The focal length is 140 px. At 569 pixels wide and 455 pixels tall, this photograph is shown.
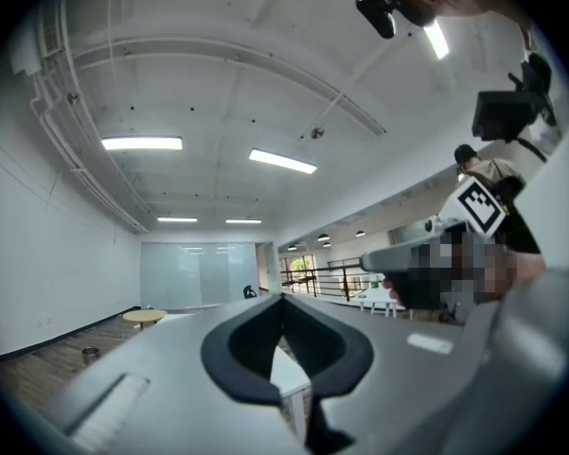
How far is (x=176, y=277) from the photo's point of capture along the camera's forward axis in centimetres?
370.3

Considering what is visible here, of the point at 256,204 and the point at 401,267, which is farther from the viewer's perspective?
the point at 256,204

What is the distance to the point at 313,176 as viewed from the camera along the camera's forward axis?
3654 mm

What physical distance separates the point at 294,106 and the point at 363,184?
182.1 centimetres

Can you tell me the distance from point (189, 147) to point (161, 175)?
126.9 centimetres

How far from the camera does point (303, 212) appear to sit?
408.7 centimetres

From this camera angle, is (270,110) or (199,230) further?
(199,230)

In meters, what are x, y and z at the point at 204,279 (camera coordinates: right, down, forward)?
(-2.608, 1.717, 4.096)

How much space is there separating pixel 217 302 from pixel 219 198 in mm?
3383

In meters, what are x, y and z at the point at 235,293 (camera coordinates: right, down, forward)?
(-1.651, 2.264, 4.414)

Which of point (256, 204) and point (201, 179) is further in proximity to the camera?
point (256, 204)

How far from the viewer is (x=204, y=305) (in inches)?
152.04

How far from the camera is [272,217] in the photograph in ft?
19.090

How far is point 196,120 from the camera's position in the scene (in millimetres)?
1723

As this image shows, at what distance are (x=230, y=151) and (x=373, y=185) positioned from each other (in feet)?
9.194

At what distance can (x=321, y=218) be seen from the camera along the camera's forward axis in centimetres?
343.5

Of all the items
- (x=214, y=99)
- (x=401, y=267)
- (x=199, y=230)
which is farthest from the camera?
(x=199, y=230)

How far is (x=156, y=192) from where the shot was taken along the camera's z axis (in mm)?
3113

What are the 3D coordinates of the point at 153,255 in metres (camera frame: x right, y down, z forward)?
(-4.194, 0.940, 3.529)

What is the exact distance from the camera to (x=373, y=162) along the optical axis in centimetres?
226.2

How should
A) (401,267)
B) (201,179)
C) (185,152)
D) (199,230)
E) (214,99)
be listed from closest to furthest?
1. (401,267)
2. (214,99)
3. (185,152)
4. (201,179)
5. (199,230)

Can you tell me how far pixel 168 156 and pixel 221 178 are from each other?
1343 millimetres

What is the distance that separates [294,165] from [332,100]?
1.128 metres
